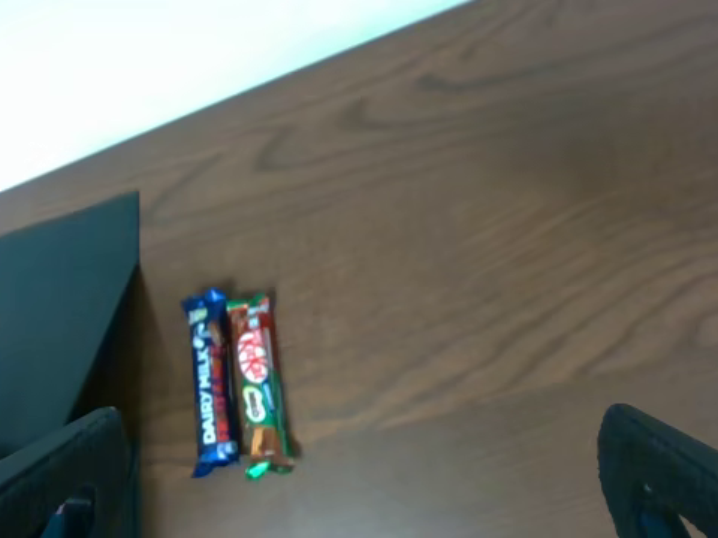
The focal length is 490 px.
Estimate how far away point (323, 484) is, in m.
0.36
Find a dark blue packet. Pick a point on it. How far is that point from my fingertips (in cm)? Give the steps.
Where the fingertips would meet: at (354, 444), depth ~ 9.5 cm
Dark blue packet: at (205, 307), depth ~ 41.1 cm
Ahead = object depth - fingertip depth = 41.1 - 9.5 = 31.6 cm
Right of the fingertips ~ -12.7 cm
Down from the fingertips ~ -0.1 cm
Total distance = sqrt(ahead**2 + right**2 + down**2) = sqrt(31.6**2 + (-12.7)**2 + (-0.1)**2) = 34.1 cm
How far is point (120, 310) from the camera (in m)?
0.42
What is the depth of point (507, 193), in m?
0.39
